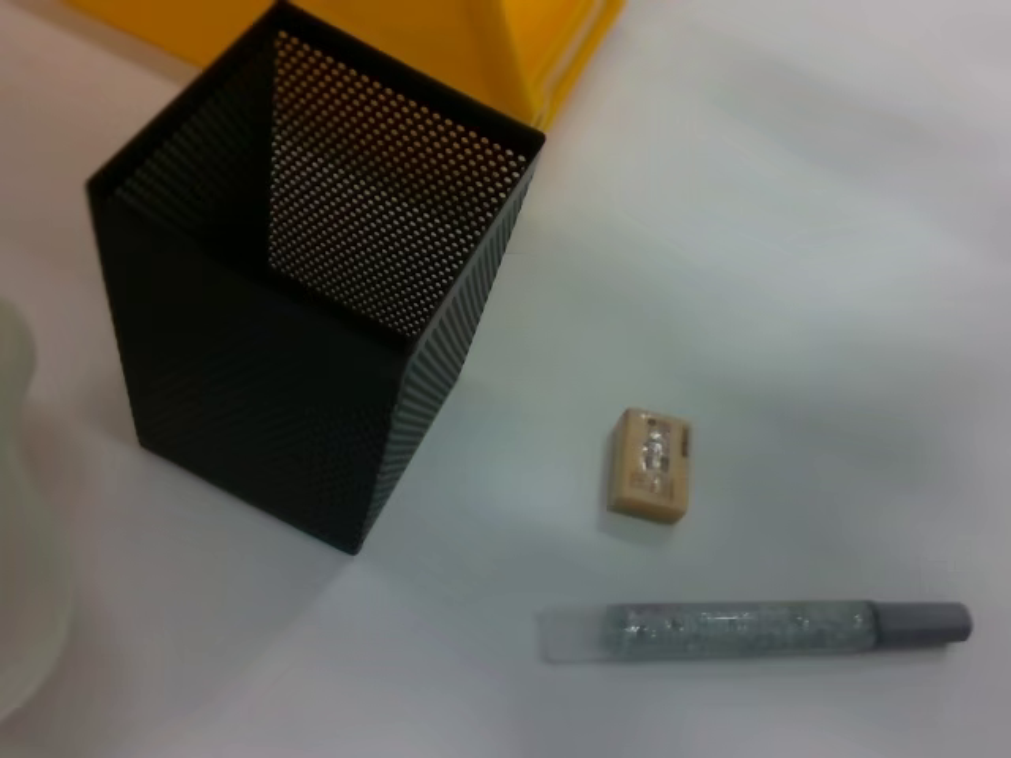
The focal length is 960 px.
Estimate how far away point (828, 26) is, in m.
0.45
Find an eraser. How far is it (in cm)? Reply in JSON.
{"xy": [651, 465], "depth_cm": 29.6}
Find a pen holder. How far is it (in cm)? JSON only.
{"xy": [302, 316], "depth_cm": 19.4}
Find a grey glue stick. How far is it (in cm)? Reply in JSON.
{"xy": [751, 630], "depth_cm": 28.0}
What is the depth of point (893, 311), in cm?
36.8
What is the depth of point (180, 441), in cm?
26.2
